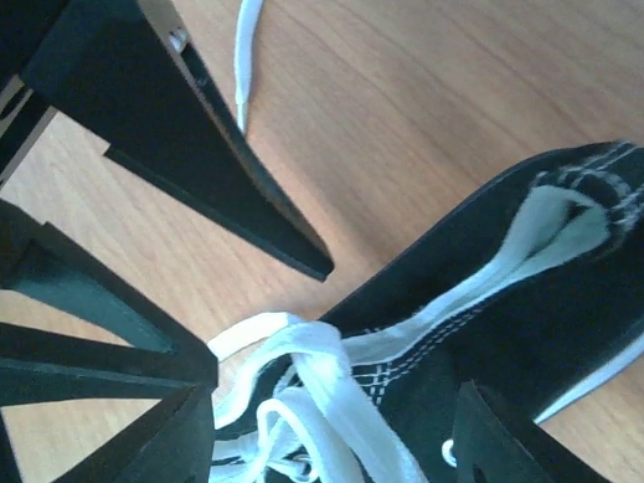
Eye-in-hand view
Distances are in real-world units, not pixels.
- the point at [37, 147]–the point at [344, 164] distance: 24 centimetres
- the point at [411, 153]–the point at [594, 186] distance: 10 centimetres
- the point at [349, 416]–the point at [555, 426] distance: 7 centimetres
- estimated depth of the point at [555, 426]: 15 centimetres
- distant one of the point at [37, 147], the point at [411, 153]: The point at [37, 147]
- depth of the point at [594, 186]: 9 centimetres
- distance camera to the point at [344, 164]: 20 centimetres
- the point at [349, 416] camera range: 12 centimetres
